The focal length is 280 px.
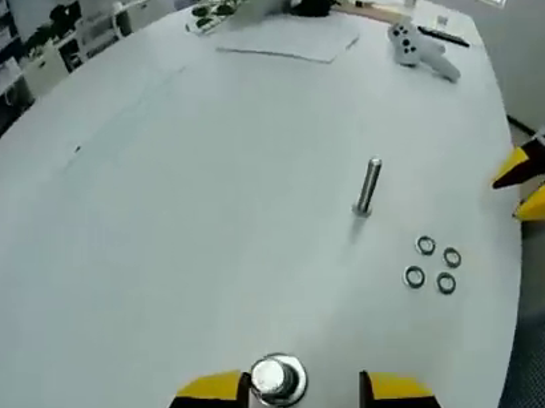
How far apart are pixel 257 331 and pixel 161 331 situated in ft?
0.26

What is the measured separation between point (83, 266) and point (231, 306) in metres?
0.17

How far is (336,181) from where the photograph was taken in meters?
0.27

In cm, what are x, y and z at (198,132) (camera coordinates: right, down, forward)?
(-9.3, -9.2, 34.1)

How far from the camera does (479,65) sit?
508mm

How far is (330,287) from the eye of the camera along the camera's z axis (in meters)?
0.20

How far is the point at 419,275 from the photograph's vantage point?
0.20 meters

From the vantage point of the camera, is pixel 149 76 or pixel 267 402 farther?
pixel 149 76

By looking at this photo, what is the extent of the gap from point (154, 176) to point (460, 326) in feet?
1.10

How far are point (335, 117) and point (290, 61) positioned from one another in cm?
19.5

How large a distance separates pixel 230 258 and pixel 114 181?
0.19 m

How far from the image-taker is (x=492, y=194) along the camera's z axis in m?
0.25

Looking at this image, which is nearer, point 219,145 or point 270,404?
point 270,404

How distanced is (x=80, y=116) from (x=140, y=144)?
0.835 ft

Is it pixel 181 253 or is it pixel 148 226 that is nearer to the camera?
pixel 181 253

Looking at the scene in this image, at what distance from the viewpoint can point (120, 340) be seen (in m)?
0.19

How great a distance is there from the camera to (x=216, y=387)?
0.266 feet

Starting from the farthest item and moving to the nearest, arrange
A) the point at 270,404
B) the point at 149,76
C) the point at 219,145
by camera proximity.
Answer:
the point at 149,76 > the point at 219,145 > the point at 270,404

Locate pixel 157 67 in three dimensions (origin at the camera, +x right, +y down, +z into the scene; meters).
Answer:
(-0.250, -0.303, 0.523)

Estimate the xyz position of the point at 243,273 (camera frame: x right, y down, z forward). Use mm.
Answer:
(-23, 54, 219)

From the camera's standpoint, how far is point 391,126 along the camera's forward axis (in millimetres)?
324

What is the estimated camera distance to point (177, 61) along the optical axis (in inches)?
20.53

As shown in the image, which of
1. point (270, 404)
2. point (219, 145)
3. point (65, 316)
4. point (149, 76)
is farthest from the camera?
point (149, 76)
